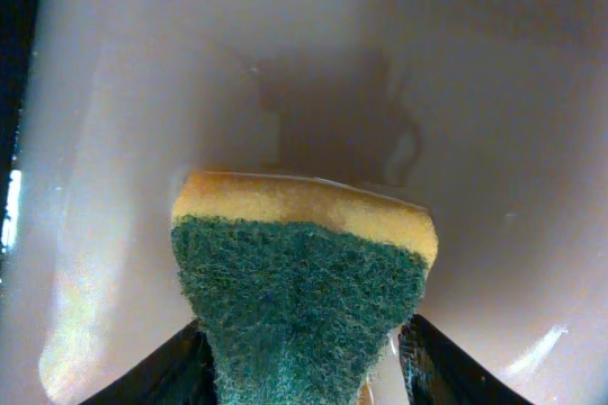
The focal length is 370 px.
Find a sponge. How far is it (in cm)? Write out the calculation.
Position in the image: (305, 253)
Edge pixels: (183, 286), (420, 295)
Span in the image = √((420 - 183)² + (295 - 286)²) = 237 px
Real span ≈ 4.4 cm
Depth = focal length · real span / span in the image = 370 · 4.4 / 237 = 6.9 cm
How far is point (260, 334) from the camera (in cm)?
7.3
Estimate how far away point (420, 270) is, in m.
0.065
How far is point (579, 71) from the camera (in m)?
0.081
